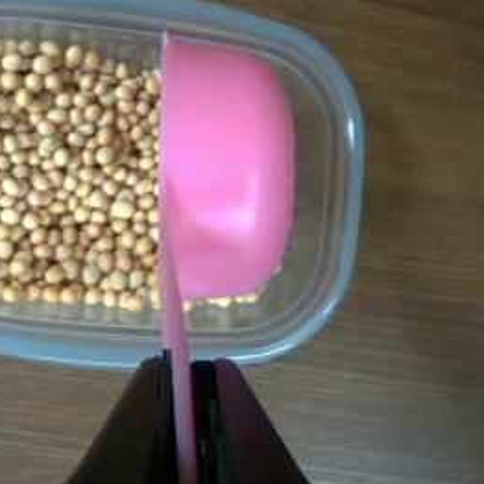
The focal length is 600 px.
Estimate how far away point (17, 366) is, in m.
0.253
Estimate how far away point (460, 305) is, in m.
0.285
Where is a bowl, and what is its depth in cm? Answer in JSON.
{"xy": [115, 21], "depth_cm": 20.0}
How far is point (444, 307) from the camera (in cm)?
28.3
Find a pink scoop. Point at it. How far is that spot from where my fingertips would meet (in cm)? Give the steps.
Where the fingertips would meet: at (188, 389), depth ≈ 9.5 cm
Pink scoop: at (226, 135), depth ≈ 13.7 cm
Forward = object depth - fingertip depth = 13.7 - 9.5 = 4.2 cm
Right of the fingertips ≈ 0.9 cm
Down from the fingertips ≈ -4.2 cm
Straight-line distance = √(forward² + right² + down²) = √(4.2² + 0.9² + (-4.2)²) = 6.0 cm
